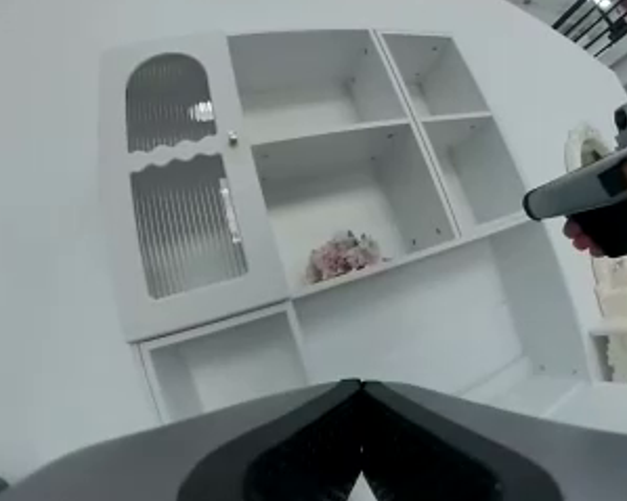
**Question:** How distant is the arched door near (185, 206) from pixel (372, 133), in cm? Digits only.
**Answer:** 44.4

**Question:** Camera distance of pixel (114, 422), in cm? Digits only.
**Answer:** 67.2

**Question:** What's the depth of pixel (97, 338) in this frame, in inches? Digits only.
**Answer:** 27.8

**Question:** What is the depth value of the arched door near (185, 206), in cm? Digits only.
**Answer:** 56.7

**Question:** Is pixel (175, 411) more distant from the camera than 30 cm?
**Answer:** Yes

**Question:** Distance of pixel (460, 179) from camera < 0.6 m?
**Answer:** No

